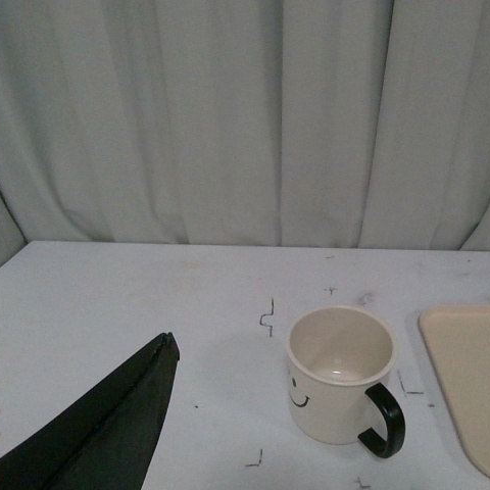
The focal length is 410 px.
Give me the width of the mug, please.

8.1 cm

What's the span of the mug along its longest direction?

11.7 cm

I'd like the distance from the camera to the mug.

40.1 cm

